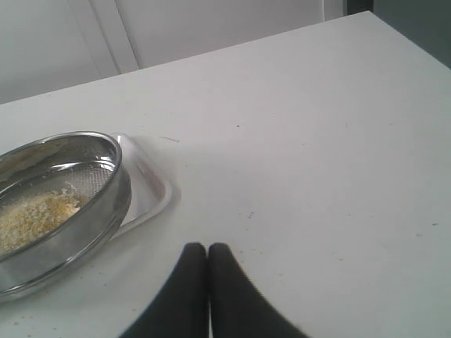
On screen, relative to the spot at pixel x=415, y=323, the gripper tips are higher.
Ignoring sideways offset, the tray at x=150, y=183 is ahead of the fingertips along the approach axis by 0.287m.
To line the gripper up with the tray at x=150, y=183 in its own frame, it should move 0.052m left and 0.086m down.
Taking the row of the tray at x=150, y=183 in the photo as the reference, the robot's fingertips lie below it.
